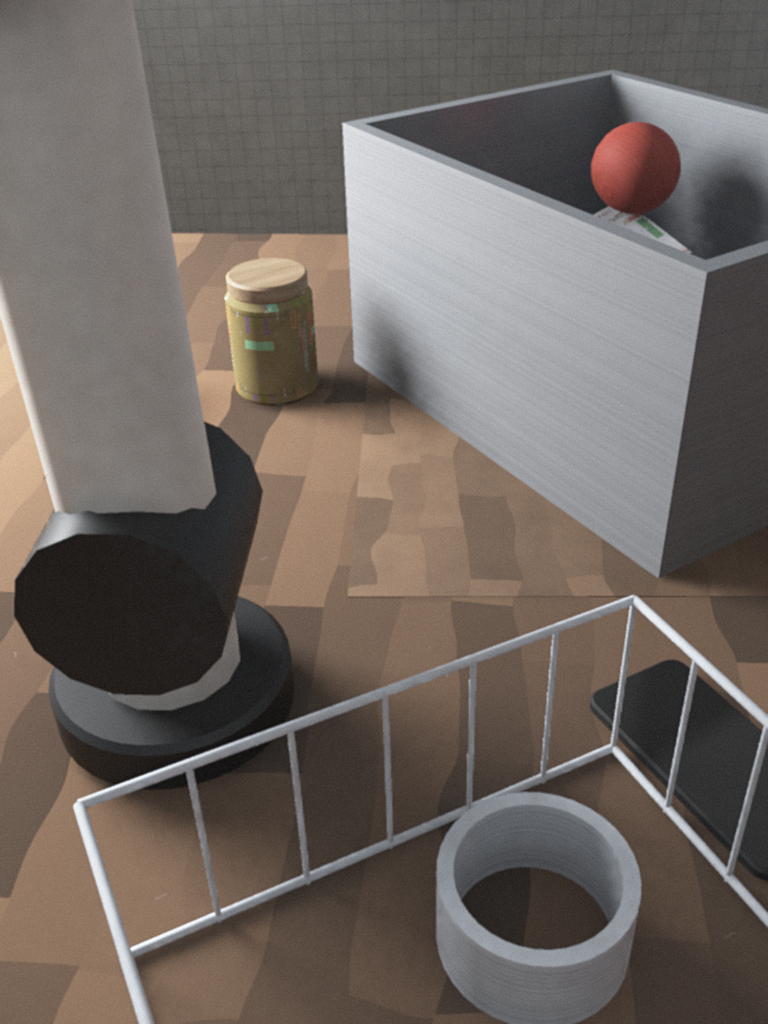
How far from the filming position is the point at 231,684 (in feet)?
1.938

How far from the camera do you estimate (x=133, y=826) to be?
555 mm

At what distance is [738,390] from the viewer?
658 mm

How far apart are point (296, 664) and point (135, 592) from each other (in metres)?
0.172

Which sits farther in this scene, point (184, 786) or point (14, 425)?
point (14, 425)

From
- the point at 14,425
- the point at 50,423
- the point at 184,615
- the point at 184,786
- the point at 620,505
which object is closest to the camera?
the point at 50,423

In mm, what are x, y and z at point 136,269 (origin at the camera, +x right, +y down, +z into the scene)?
(-105, -103, 443)

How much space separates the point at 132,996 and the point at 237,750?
11.4 cm

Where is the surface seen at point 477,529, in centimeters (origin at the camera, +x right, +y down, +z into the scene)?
(6.9, 1.3, 76.4)

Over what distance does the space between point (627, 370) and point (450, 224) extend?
0.199 meters

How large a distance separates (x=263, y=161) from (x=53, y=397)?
111.25 inches

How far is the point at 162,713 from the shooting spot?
1.882 feet

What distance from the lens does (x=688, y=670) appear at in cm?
62.7

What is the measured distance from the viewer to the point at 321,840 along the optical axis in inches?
21.41

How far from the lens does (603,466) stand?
2.370 ft

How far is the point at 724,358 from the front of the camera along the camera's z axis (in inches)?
24.94

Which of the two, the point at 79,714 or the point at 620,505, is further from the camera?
the point at 620,505

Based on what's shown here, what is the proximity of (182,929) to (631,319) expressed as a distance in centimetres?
43.4

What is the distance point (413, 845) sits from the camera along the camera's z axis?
54.0cm

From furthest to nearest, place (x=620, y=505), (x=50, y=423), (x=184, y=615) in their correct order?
(x=620, y=505), (x=184, y=615), (x=50, y=423)

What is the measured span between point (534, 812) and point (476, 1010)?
92 mm

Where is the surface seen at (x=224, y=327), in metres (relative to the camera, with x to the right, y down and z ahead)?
(-0.163, -0.188, 1.063)
